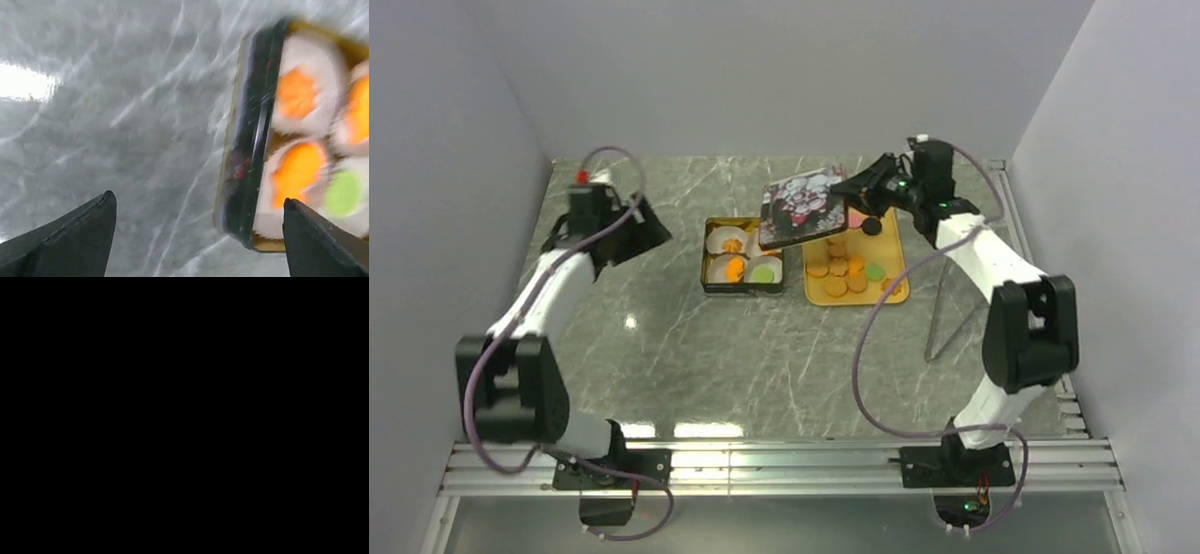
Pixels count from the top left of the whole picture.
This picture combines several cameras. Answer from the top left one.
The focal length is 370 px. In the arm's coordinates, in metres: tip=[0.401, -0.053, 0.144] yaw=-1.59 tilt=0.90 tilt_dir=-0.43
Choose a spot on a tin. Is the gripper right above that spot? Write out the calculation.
Tin: at (250, 139)
Going straight down, the gripper lands at: (123, 169)
Error right in the picture ≈ 0.084 m
Error up in the picture ≈ 0.023 m
Picture right, in the arm's axes = (cos(yaw), sin(yaw)) = (cos(-1.59), sin(-1.59)) = (-0.019, -1.000)
Picture up, in the arm's axes = (-sin(yaw), cos(yaw)) = (1.000, -0.019)
Move = error right * picture right + error up * picture up = 0.084 * (-0.019, -1.000) + 0.023 * (1.000, -0.019) = (0.021, -0.084) m
New position = tip + move = (0.401, -0.053) + (0.021, -0.084) = (0.422, -0.137) m
Length of the move = sqrt(0.021^2 + (-0.084)^2) = 0.087 m
Lined up (within 0.02 m)? 0.087 >= 0.02, so no
